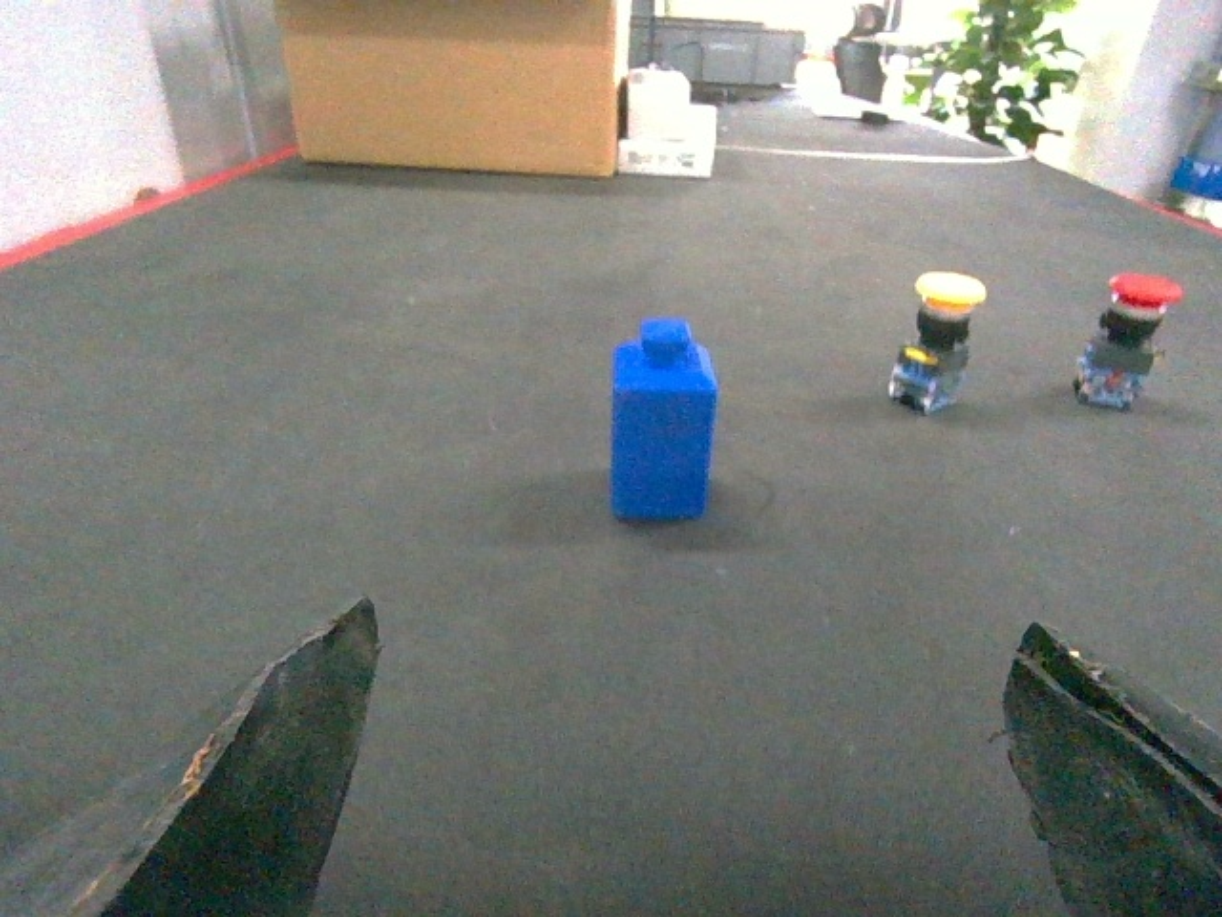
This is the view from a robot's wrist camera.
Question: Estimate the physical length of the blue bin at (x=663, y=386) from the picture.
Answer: 9.5 cm

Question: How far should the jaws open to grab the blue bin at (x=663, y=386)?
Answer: 4.5 cm

